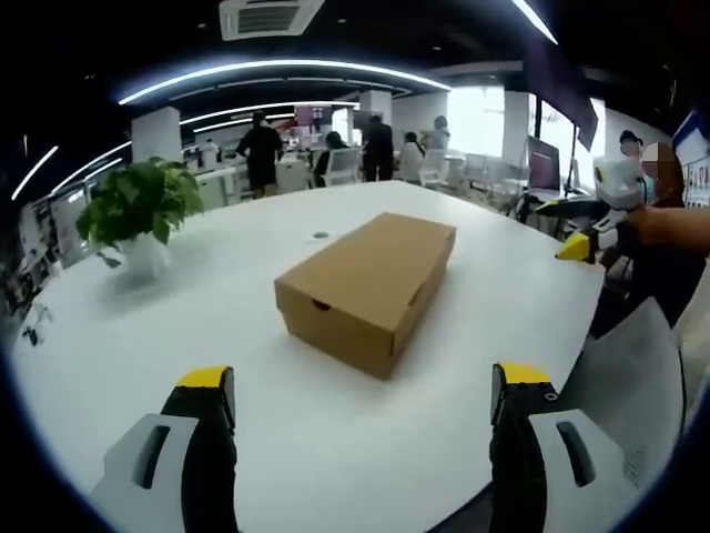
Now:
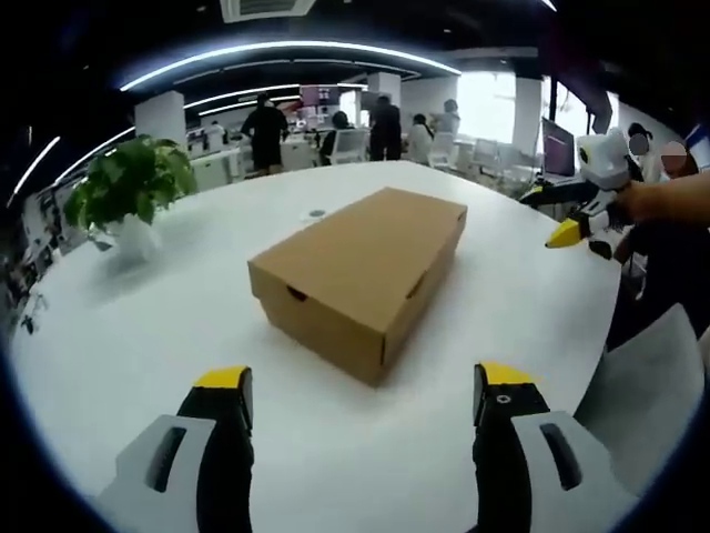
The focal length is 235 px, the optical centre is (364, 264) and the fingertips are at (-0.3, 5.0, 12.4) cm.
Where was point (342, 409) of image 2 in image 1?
[354, 401]
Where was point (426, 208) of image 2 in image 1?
[421, 231]
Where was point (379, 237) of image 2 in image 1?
[384, 258]
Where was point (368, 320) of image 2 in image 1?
[380, 321]
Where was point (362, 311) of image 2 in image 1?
[374, 314]
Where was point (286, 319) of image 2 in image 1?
[304, 327]
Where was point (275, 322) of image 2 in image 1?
[293, 331]
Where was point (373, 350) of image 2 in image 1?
[382, 348]
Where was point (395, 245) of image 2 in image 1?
[397, 265]
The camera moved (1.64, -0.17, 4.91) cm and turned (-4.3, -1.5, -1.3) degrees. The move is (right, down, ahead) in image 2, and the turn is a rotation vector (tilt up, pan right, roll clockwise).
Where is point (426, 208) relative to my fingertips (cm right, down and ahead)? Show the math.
In image 1: (421, 231)
Lens distortion: small
Without the rotation = (421, 231) rotated by (4.3, 1.5, 1.3) degrees = (429, 214)
Disparity in y = 214 - 208 = 6 px, too small to triangulate
Depth ~ 33.3 cm
Right of the camera ~ 9.3 cm
Down from the camera ~ -8.4 cm
From the fingertips = (right, down, depth) - fingertips = (9.3, -8.4, 33.3) - (-0.3, 5.0, 12.4) = (9.6, -13.4, 20.9) cm
Would the fingertips close on that exact spot? no
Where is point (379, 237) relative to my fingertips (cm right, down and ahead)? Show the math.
In image 1: (384, 258)
Lens distortion: too large to triangulate
Depth ~ 25.6 cm
Right of the camera = (x - centre x) * depth / focal length = (379 - 364) * 25.6 / 235 = 1.6 cm
Down from the camera = (y - centre y) * depth / focal length = (237 - 264) * 25.6 / 235 = -2.9 cm
From the fingertips = (right, down, depth) - fingertips = (1.6, -2.9, 25.6) - (-0.3, 5.0, 12.4) = (1.9, -7.9, 13.2) cm
Would the fingertips close on that exact spot? no
